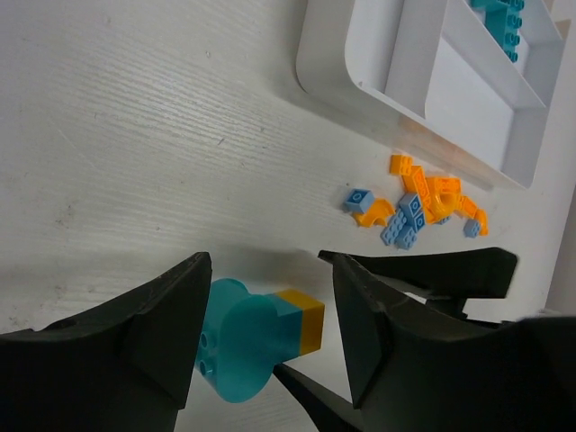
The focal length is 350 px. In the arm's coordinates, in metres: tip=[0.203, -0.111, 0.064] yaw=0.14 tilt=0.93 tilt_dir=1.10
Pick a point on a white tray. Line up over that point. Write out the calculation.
White tray: at (425, 58)
Spot straight below the gripper: (208, 234)
Error right in the image ≈ 0.154 m
Error up in the image ≈ 0.111 m
Image right, in the arm's axes = (cos(yaw), sin(yaw)) = (cos(0.14), sin(0.14)) = (0.990, 0.140)
Image up, in the arm's axes = (-sin(yaw), cos(yaw)) = (-0.140, 0.990)
Move = error right × image right + error up × image up = 0.154 × (0.990, 0.140) + 0.111 × (-0.140, 0.990) = (0.137, 0.131) m
Goal = tip + move = (0.203, -0.111) + (0.137, 0.131) = (0.340, 0.020) m
Length of the move = √(0.137² + 0.131²) = 0.190 m
Lined up before the move (within 0.02 m)? 0.190 ≥ 0.02, so no
